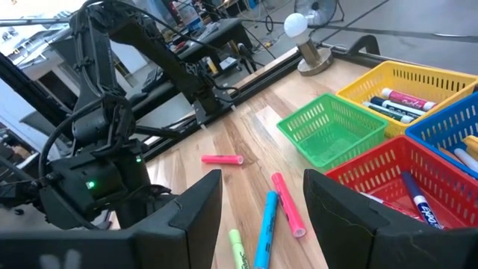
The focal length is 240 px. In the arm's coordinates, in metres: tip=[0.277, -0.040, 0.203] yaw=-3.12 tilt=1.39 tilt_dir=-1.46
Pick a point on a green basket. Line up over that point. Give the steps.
Green basket: pixel (331, 129)
Spot straight below the gripper: below the picture
Gap right in the picture: about 0.074 m
Gap up in the picture: about 0.301 m
Picture right, in the arm's axes = (cos(yaw), sin(yaw)) = (cos(-3.12), sin(-3.12)) = (-1.000, -0.022)
Picture up, in the arm's axes = (-sin(yaw), cos(yaw)) = (0.022, -1.000)
Move = gap right * picture right + gap up * picture up = 0.074 * (-1.000, -0.022) + 0.301 * (0.022, -1.000) = (-0.067, -0.303) m
New position = tip + move = (0.277, -0.040) + (-0.067, -0.303) = (0.210, -0.343) m
Distance to move = sqrt((-0.067)^2 + (-0.303)^2) = 0.310 m
Lined up before the move (within 0.02 m)? 0.310 >= 0.02, so no
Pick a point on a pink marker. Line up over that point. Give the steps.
Pink marker: pixel (296, 223)
Spot straight below the gripper: below the picture
Gap right in the picture: about -0.028 m
Gap up in the picture: about 0.125 m
Picture right, in the arm's axes = (cos(yaw), sin(yaw)) = (cos(-3.12), sin(-3.12)) = (-1.000, -0.022)
Picture up, in the arm's axes = (-sin(yaw), cos(yaw)) = (0.022, -1.000)
Move = gap right * picture right + gap up * picture up = -0.028 * (-1.000, -0.022) + 0.125 * (0.022, -1.000) = (0.031, -0.124) m
New position = tip + move = (0.277, -0.040) + (0.031, -0.124) = (0.308, -0.164) m
Distance to move = sqrt(0.031^2 + (-0.124)^2) = 0.128 m
Lined up before the move (within 0.02 m)? 0.128 >= 0.02, so no
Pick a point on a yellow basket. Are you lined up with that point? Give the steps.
Yellow basket: pixel (441, 86)
Spot straight below the gripper: below the picture
Gap right in the picture: about 0.232 m
Gap up in the picture: about 0.254 m
Picture right, in the arm's axes = (cos(yaw), sin(yaw)) = (cos(-3.12), sin(-3.12)) = (-1.000, -0.022)
Picture up, in the arm's axes = (-sin(yaw), cos(yaw)) = (0.022, -1.000)
Move = gap right * picture right + gap up * picture up = 0.232 * (-1.000, -0.022) + 0.254 * (0.022, -1.000) = (-0.226, -0.259) m
New position = tip + move = (0.277, -0.040) + (-0.226, -0.259) = (0.051, -0.299) m
Distance to move = sqrt((-0.226)^2 + (-0.259)^2) = 0.344 m
Lined up (within 0.02 m)? 0.344 >= 0.02, so no
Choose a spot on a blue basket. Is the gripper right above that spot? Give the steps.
Blue basket: pixel (441, 131)
Spot straight below the gripper: below the picture
Gap right in the picture: about 0.178 m
Gap up in the picture: about 0.169 m
Picture right, in the arm's axes = (cos(yaw), sin(yaw)) = (cos(-3.12), sin(-3.12)) = (-1.000, -0.022)
Picture up, in the arm's axes = (-sin(yaw), cos(yaw)) = (0.022, -1.000)
Move = gap right * picture right + gap up * picture up = 0.178 * (-1.000, -0.022) + 0.169 * (0.022, -1.000) = (-0.174, -0.173) m
New position = tip + move = (0.277, -0.040) + (-0.174, -0.173) = (0.103, -0.213) m
Distance to move = sqrt((-0.174)^2 + (-0.173)^2) = 0.245 m
Lined up (within 0.02 m)? 0.245 >= 0.02, so no
